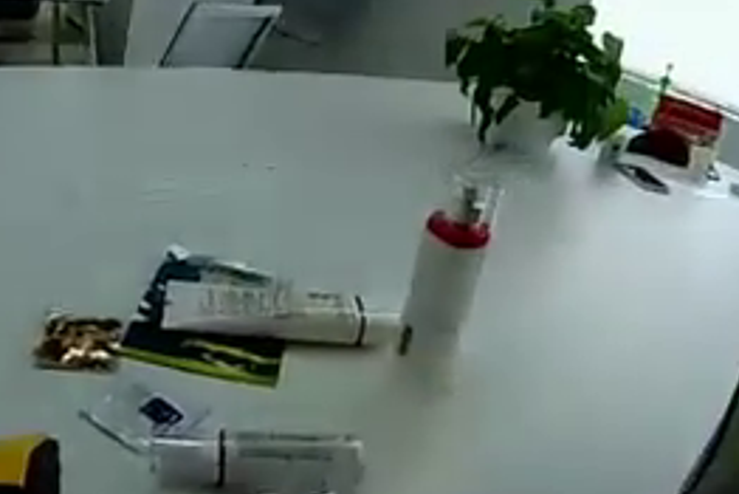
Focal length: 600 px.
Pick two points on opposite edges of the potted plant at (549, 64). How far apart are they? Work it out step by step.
Physical size ≈ 37.0 cm
Endpoints: (447, 64), (621, 64)
Size in pixels = 621 − 447 = 174 px
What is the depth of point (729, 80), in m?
2.33
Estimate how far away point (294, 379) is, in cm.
40.9
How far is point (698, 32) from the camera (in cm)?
239.9
